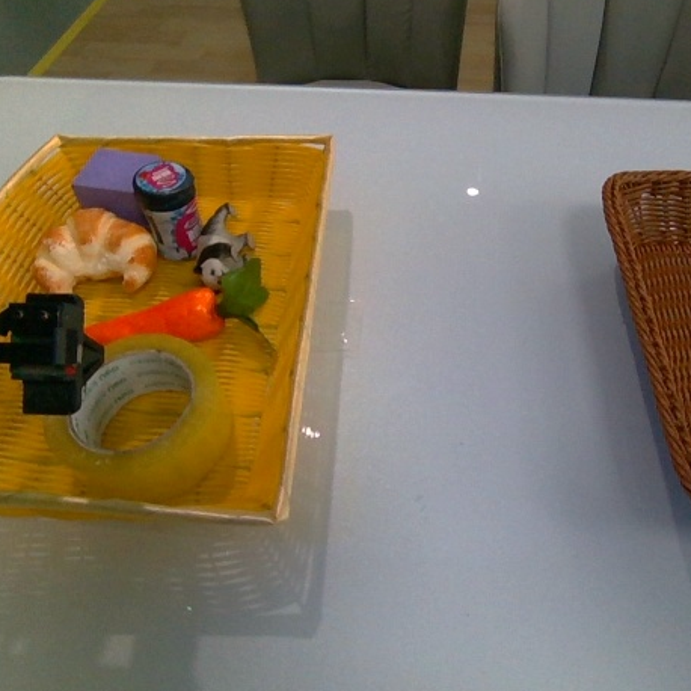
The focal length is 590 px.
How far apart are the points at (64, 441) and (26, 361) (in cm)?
11.5
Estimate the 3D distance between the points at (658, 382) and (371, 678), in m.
0.267
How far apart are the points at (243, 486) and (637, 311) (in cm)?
31.6
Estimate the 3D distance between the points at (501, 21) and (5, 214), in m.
0.783
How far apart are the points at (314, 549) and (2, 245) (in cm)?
39.0
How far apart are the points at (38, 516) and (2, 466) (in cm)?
6.4
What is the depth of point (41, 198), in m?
0.569
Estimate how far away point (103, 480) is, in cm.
38.6
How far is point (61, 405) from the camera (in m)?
0.300
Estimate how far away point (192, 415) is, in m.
0.395
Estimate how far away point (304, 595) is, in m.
0.385
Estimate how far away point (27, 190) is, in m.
0.560
